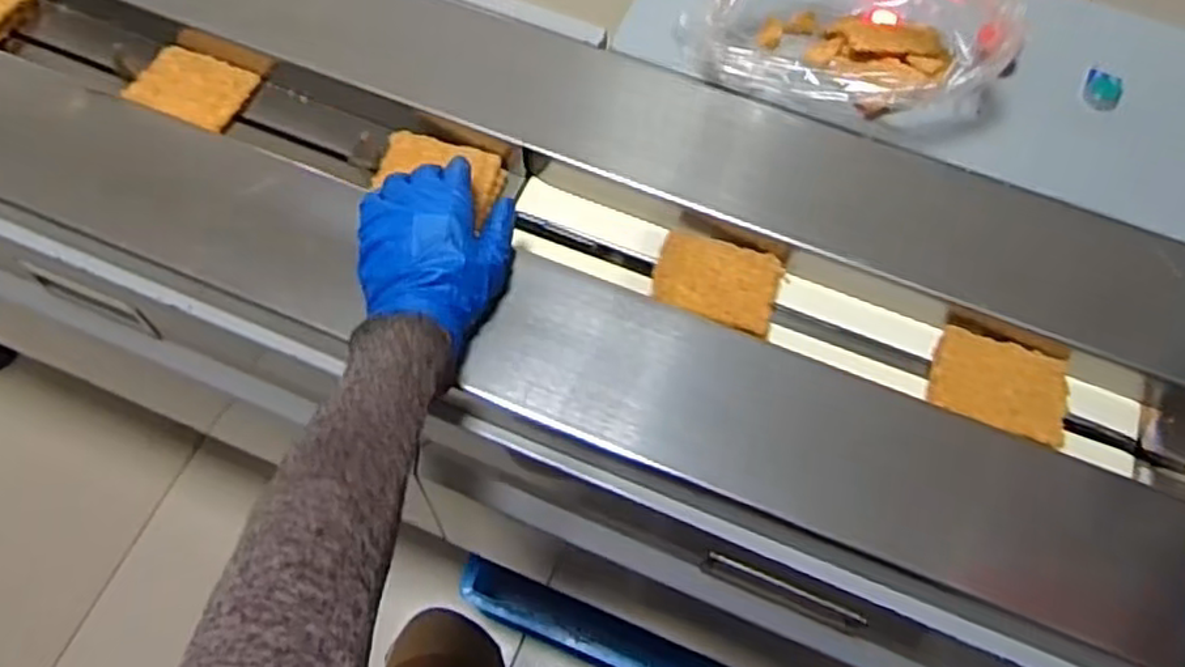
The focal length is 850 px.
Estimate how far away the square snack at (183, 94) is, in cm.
72.1
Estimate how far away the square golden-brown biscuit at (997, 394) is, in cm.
60.5
